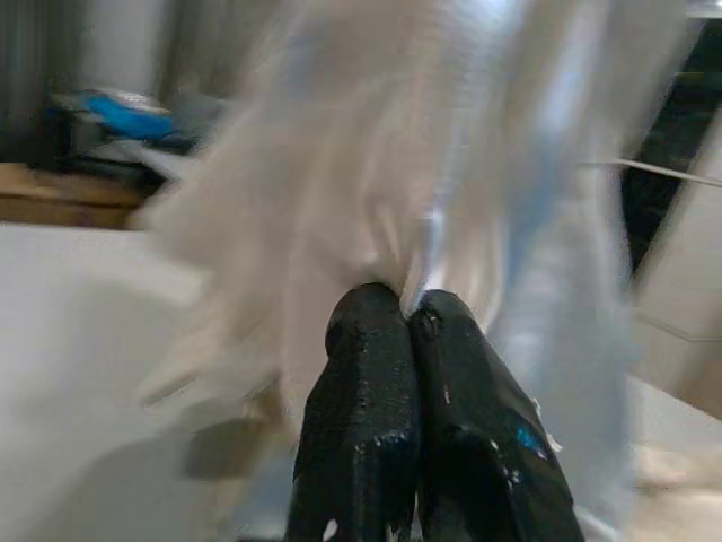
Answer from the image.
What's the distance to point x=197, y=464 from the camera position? 27.3 centimeters
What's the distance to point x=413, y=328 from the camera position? 7.6 centimeters
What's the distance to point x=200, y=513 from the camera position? 24.3 centimeters
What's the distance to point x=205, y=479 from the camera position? 26.4 centimeters
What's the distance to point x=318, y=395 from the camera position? 6.3 centimeters
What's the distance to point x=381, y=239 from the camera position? 9.3 centimeters
